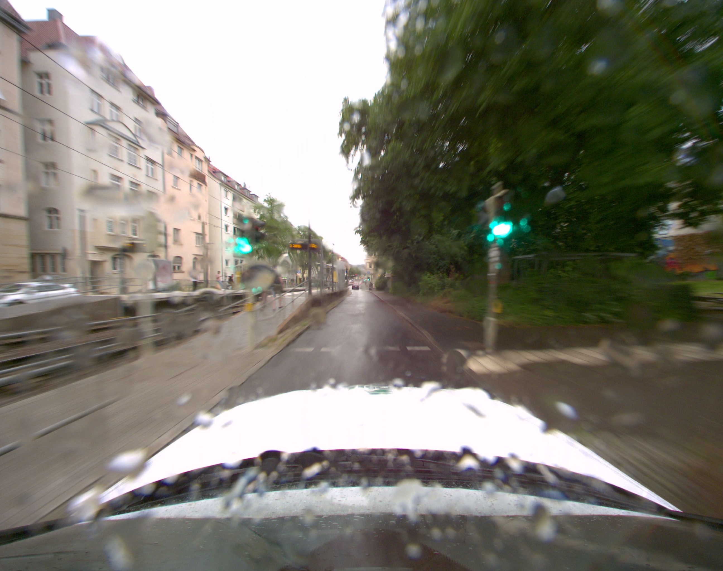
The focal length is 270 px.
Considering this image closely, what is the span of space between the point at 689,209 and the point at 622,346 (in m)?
16.3

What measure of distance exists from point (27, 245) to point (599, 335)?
101 ft

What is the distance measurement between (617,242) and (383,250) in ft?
47.7

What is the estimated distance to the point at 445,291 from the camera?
16122 millimetres

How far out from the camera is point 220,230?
4185cm

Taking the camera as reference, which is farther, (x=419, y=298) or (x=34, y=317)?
(x=419, y=298)

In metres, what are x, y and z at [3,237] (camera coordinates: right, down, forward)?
(-22.76, -2.87, 16.97)

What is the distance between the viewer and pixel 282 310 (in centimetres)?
1044

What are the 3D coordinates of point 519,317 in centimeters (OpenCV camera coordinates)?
(486, 106, 859)

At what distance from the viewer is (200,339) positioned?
707 cm

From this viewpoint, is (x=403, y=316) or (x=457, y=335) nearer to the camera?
(x=457, y=335)

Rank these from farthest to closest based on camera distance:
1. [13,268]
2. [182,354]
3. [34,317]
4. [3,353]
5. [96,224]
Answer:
[96,224] > [13,268] > [34,317] > [3,353] > [182,354]

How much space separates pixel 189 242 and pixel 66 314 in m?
27.2

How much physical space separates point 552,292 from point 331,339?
719 cm

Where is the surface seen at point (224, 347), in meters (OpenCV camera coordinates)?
(-3.37, 1.49, 6.41)

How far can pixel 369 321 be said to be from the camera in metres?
11.1

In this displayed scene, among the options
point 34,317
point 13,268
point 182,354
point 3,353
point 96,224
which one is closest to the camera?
point 182,354

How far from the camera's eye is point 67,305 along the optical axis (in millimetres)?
10902

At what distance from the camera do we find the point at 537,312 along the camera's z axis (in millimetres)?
8696

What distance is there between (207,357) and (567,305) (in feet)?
34.0

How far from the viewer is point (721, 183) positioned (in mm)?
8738

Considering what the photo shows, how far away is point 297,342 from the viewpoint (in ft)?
24.2

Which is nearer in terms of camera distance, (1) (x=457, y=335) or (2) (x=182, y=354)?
(2) (x=182, y=354)
